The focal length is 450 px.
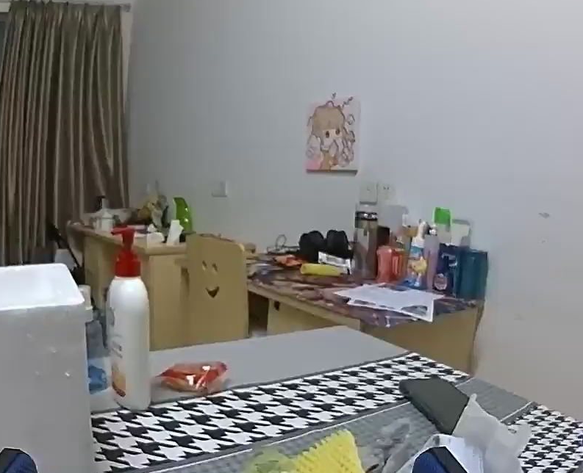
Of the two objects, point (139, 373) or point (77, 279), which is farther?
point (77, 279)

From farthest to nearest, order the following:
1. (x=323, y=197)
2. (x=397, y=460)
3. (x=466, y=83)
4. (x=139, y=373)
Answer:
(x=323, y=197), (x=466, y=83), (x=139, y=373), (x=397, y=460)

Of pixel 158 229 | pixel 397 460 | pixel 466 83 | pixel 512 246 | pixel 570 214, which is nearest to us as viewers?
pixel 397 460

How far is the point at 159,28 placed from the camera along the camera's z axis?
329.1cm

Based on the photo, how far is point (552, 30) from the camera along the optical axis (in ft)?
3.624

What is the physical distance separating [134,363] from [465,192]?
1216mm

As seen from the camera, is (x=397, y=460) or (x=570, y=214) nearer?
(x=397, y=460)

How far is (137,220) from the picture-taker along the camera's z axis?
3.042 m

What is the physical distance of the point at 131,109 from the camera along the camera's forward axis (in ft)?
12.213

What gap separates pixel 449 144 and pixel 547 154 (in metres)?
0.350

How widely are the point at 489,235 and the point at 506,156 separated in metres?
0.251

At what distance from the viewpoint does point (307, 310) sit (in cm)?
107.6

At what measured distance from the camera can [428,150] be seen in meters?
1.487

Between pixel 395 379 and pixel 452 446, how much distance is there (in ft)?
1.078

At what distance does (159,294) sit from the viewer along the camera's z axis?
195.1 centimetres

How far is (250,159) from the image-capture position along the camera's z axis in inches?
91.60

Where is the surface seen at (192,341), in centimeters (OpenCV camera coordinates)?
(-34.9, 36.8, 154.3)

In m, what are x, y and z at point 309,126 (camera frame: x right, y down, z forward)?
(0.085, -0.483, 1.951)

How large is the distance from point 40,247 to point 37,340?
339.2cm

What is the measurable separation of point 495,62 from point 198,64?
2008 millimetres

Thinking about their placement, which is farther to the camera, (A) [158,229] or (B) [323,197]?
(A) [158,229]

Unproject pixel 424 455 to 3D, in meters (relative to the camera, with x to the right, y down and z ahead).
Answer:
(0.035, 0.052, 0.099)

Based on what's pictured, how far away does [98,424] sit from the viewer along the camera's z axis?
406 mm
